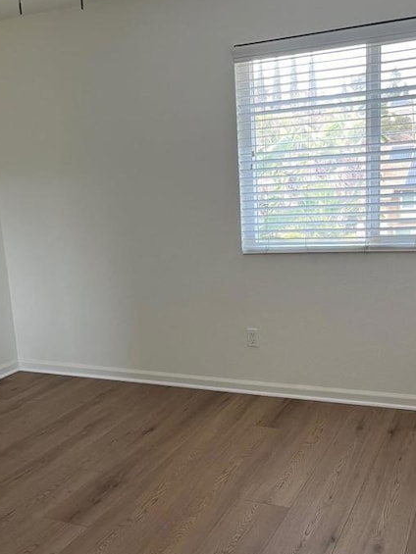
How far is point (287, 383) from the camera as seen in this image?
3.74 meters

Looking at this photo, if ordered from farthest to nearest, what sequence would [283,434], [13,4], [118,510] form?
[13,4] > [283,434] > [118,510]

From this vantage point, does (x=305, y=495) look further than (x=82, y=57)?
No

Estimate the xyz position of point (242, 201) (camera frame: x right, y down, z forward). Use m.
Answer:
(0.21, -0.46, 3.68)

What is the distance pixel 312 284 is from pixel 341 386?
653 mm

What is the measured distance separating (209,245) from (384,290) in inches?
43.9

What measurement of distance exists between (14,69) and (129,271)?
5.43 ft

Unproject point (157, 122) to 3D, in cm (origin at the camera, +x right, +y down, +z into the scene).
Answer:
(-33, -99, 383)

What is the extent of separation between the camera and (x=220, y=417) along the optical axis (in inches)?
137

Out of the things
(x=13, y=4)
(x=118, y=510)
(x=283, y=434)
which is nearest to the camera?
(x=118, y=510)

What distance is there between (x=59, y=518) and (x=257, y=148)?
233 centimetres

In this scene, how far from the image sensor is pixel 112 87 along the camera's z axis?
3.93 meters

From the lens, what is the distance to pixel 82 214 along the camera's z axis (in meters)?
4.18

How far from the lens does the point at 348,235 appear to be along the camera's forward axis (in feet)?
11.3

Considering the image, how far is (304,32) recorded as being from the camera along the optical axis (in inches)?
133

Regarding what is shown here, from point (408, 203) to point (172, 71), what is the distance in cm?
165

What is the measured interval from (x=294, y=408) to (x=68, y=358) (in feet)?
6.00

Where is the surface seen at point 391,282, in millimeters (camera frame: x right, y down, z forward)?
(1042, 37, 3377)

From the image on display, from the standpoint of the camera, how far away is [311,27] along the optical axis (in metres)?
3.36

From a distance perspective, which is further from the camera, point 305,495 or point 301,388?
point 301,388

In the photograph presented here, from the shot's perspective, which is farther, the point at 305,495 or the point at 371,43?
the point at 371,43

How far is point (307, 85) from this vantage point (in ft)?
11.2

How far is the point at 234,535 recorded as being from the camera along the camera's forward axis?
2.28 metres
